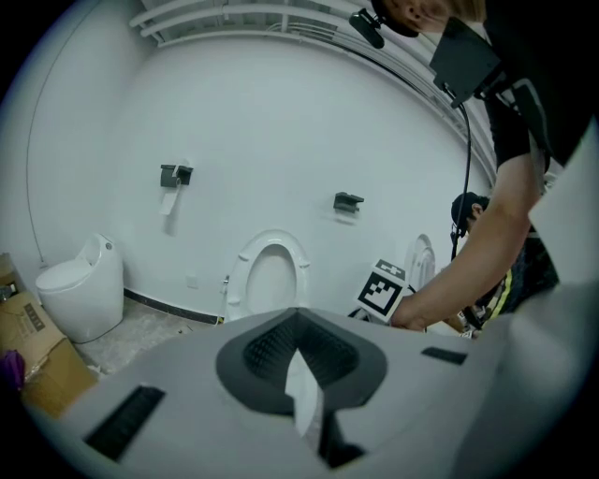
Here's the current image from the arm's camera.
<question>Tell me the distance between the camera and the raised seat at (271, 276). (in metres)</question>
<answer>Approximately 0.618 m</answer>
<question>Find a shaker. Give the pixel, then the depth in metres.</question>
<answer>No shaker in this image</answer>
